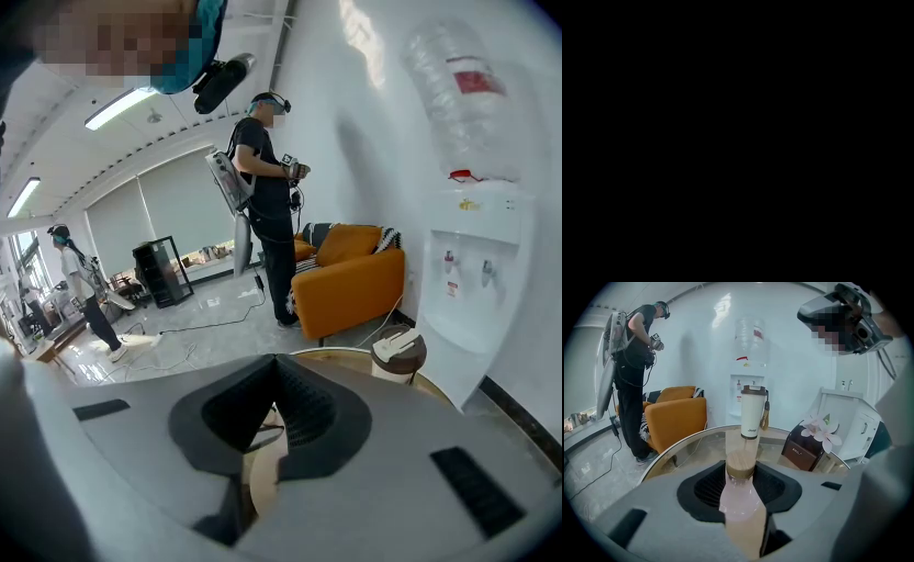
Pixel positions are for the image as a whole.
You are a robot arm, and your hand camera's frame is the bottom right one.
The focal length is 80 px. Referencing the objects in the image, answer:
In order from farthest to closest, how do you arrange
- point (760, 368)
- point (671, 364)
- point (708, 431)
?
point (671, 364) > point (760, 368) > point (708, 431)

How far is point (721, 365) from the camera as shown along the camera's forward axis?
2.671ft

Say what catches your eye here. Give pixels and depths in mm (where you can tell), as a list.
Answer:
- orange armchair (676,418): 566 mm
- water dispenser (750,369)
- standing person (632,374)
- round wooden lid (742,466)
- container (741,500)

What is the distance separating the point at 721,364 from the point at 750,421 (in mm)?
865

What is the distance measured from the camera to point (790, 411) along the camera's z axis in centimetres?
85.6

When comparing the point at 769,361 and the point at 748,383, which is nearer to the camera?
the point at 748,383

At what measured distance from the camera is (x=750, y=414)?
266 mm

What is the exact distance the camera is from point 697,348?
770 millimetres

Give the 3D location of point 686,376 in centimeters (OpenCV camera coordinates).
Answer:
(-69.7, -58.7, 91.5)

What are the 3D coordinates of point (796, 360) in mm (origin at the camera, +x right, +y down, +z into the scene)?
(615, -652, 663)

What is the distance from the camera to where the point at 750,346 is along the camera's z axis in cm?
50.2

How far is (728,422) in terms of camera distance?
68.0cm

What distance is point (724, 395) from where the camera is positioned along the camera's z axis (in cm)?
92.7

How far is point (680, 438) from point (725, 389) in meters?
0.682

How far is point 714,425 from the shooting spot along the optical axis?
1085 millimetres

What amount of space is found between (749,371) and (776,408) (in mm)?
529

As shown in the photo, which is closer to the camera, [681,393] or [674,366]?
[681,393]

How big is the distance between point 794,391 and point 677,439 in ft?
4.074
